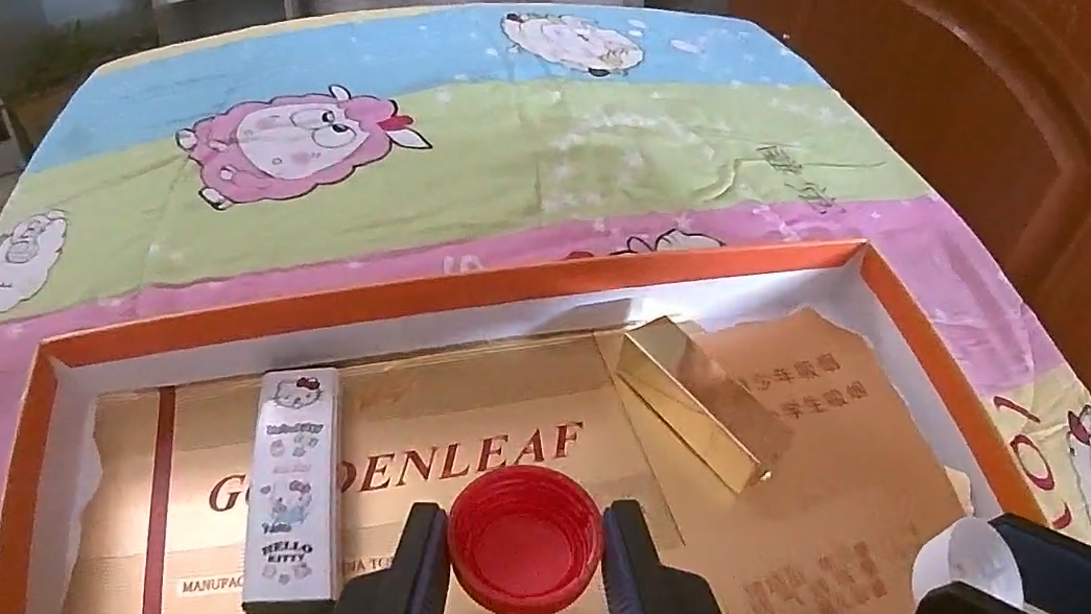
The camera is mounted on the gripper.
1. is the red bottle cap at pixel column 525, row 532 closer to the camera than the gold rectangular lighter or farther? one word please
closer
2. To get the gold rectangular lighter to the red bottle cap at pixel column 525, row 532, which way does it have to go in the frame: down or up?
down
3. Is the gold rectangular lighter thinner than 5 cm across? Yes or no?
yes
